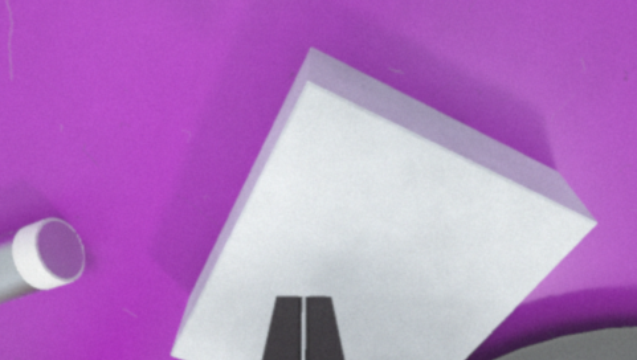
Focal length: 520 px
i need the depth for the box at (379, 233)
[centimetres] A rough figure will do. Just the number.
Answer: 17
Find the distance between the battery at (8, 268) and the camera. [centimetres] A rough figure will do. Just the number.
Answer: 19
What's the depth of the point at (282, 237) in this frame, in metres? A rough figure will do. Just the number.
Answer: 0.17
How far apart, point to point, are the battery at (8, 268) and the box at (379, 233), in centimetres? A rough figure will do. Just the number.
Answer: 14
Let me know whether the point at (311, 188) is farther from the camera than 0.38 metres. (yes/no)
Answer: no
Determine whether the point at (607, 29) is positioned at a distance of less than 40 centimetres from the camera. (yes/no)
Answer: yes
